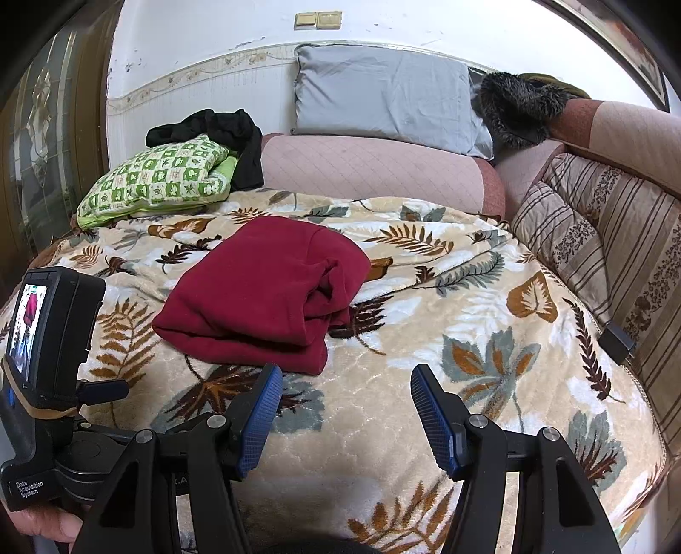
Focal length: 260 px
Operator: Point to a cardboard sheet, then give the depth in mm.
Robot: No cardboard sheet in this image
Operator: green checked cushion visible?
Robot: Yes
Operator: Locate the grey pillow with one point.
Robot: (387, 94)
